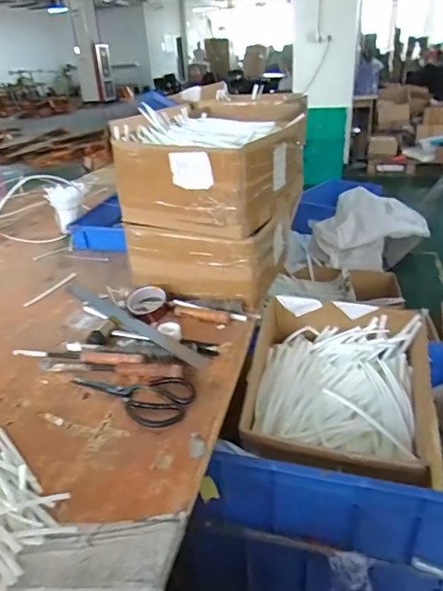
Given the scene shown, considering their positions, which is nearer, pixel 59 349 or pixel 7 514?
pixel 7 514

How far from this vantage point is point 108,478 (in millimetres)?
624

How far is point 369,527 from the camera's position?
76.1 centimetres

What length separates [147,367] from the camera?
32.36 inches

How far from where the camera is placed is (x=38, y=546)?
53.1cm

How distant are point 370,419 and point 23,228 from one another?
1.38 m

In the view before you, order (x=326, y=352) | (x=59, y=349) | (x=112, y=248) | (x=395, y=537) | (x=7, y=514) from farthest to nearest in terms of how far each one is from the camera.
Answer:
(x=112, y=248), (x=326, y=352), (x=59, y=349), (x=395, y=537), (x=7, y=514)

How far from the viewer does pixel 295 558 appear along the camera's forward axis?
2.857 feet

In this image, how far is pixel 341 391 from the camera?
3.117ft

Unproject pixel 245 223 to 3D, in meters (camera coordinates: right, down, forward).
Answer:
(0.048, -0.147, 0.913)

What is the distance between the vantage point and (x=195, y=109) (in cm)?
167.5

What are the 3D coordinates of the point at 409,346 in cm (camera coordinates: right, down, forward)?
(40.4, 11.0, 96.5)

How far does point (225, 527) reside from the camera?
0.84 metres

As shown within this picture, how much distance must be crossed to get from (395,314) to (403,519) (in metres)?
1.31

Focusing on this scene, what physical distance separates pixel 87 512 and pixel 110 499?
0.03 meters

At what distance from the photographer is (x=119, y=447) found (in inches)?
26.57

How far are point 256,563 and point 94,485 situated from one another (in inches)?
19.04

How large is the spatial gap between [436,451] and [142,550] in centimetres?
63.6

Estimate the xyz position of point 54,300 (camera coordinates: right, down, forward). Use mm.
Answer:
(-414, 11, 1115)

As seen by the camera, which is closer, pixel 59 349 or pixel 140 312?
pixel 59 349

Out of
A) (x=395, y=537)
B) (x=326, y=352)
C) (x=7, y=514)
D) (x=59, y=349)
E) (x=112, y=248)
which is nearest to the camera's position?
(x=7, y=514)

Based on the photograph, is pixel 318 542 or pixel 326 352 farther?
pixel 326 352

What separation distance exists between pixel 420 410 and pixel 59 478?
698 mm
